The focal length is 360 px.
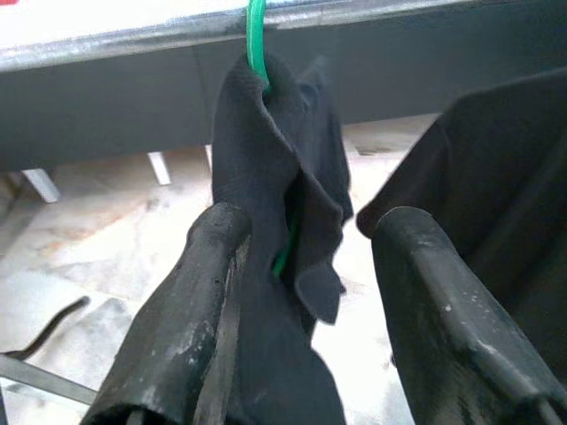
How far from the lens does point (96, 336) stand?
0.85 m

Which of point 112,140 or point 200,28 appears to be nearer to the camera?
point 200,28

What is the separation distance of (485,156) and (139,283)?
866 millimetres

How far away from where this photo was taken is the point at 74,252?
1.02 meters

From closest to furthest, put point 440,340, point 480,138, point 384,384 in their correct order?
point 440,340
point 480,138
point 384,384

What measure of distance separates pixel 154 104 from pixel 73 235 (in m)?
0.49

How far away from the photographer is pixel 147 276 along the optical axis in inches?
37.73

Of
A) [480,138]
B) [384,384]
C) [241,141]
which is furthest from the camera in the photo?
[384,384]

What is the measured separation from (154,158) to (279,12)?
41.62 inches

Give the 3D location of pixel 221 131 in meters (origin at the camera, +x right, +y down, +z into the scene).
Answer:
(-0.020, -0.027, 0.117)

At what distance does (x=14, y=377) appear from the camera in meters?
0.35

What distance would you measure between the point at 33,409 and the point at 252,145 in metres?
0.92

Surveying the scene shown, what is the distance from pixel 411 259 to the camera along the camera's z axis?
7.3cm

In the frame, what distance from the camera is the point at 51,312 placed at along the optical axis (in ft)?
2.94

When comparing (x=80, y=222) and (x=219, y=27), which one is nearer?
(x=219, y=27)

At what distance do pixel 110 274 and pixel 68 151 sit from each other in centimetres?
34.7

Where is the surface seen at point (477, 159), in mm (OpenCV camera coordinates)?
(200, -56, 365)

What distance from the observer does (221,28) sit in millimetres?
123

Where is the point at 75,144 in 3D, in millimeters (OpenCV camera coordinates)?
(-548, -183, 936)

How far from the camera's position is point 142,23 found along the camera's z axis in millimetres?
121

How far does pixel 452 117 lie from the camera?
37.2 centimetres

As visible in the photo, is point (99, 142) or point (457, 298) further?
point (99, 142)

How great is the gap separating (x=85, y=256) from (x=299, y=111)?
106.3 centimetres
